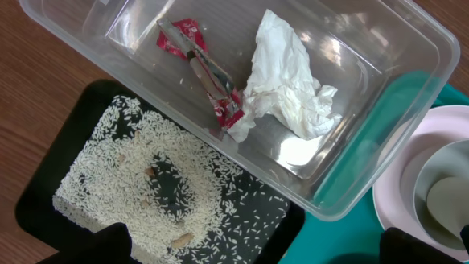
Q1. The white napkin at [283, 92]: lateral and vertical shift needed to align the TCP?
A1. Move the gripper 0.027 m right and 0.004 m up.

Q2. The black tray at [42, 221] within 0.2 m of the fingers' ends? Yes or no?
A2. No

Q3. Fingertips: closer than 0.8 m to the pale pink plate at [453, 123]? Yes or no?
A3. Yes

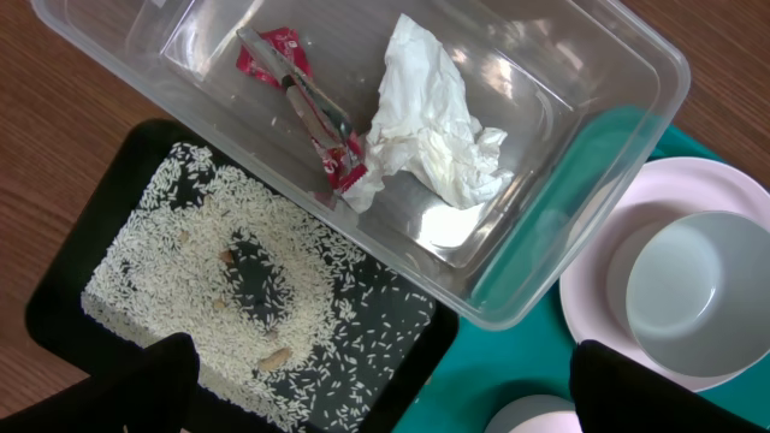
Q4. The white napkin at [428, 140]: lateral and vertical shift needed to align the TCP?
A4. Move the gripper 0.029 m right and 0.003 m up.

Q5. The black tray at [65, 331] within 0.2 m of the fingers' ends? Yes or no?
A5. No

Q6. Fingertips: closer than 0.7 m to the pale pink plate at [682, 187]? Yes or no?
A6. Yes

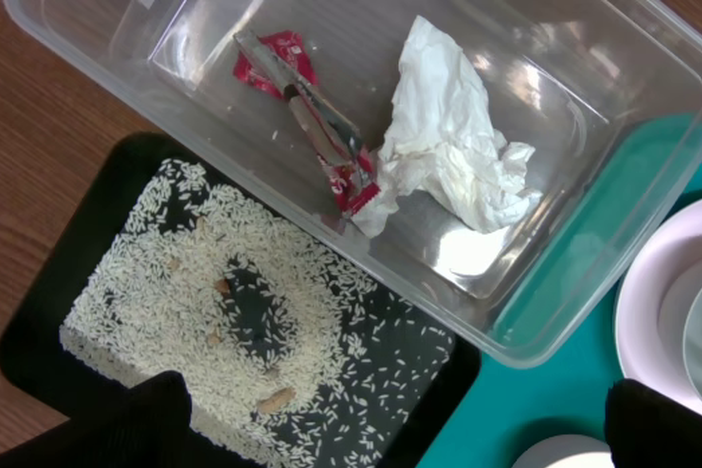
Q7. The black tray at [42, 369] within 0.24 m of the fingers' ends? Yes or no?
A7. No

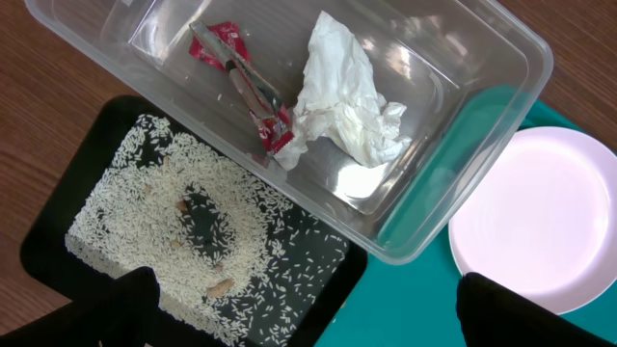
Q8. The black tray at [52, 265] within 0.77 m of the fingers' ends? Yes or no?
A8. Yes

